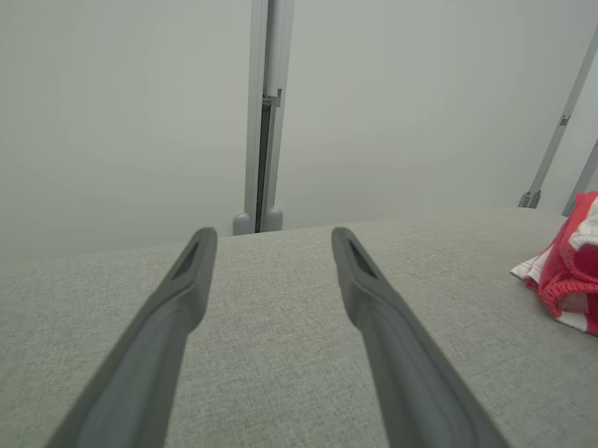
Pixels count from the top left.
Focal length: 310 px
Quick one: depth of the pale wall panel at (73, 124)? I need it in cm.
46.4 centimeters
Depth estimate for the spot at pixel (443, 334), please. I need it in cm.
22.4 centimeters
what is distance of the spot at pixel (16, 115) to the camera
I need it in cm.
42.6 centimeters
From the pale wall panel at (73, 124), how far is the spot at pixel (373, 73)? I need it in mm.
593 millimeters
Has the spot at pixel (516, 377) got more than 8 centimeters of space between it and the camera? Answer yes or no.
Yes
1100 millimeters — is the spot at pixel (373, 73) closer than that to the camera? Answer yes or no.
Yes
